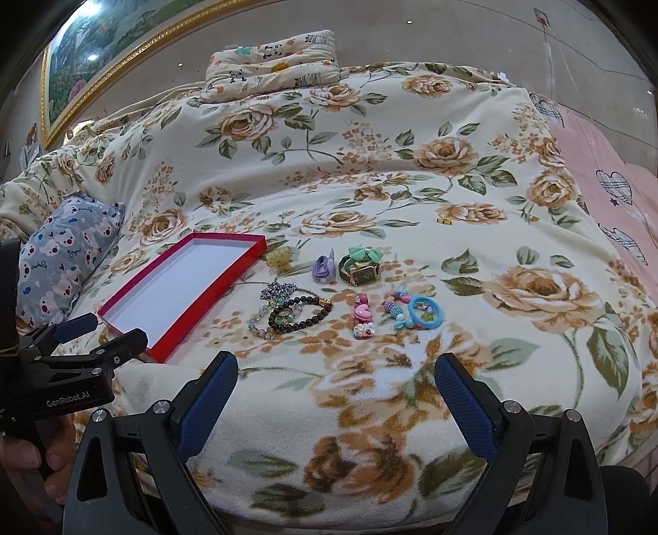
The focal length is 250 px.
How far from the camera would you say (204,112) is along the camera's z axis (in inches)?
22.47

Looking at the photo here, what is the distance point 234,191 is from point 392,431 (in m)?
0.706

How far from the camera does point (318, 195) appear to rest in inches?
23.70

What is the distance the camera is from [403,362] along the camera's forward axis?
205 millimetres

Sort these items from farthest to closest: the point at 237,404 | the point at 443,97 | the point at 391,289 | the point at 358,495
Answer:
1. the point at 443,97
2. the point at 391,289
3. the point at 237,404
4. the point at 358,495

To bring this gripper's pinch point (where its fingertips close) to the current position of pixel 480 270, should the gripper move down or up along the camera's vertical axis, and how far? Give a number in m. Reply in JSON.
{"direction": "up", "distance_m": 0.053}

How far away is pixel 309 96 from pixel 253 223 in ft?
1.391

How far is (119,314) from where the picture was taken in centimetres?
33.5

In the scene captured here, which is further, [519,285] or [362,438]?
[519,285]

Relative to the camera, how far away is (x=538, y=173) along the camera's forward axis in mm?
458

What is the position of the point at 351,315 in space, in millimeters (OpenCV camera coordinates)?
(19, 36, 276)

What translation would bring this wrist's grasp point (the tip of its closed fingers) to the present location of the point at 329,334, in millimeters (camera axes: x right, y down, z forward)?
(-6, 15, 120)

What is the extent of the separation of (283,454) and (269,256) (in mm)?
289

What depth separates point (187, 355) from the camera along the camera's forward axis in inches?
10.30

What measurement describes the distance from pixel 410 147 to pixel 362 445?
2.349ft

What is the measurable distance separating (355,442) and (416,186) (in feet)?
1.944

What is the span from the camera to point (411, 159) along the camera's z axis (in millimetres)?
627

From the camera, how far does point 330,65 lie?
0.579m

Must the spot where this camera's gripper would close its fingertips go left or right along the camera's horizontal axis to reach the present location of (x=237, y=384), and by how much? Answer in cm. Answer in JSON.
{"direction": "left", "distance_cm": 8.7}

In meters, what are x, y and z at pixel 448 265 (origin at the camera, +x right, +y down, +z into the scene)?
(0.157, -0.024, 0.325)

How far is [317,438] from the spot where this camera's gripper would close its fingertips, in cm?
8.9

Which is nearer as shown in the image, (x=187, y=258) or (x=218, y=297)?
(x=218, y=297)

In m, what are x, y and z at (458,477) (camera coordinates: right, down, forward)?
(0.091, 0.142, 0.128)

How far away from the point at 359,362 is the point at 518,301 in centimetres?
20.0

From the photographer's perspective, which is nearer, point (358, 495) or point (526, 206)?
point (358, 495)

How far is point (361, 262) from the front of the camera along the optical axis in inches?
13.20

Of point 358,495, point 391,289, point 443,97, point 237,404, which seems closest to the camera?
point 358,495
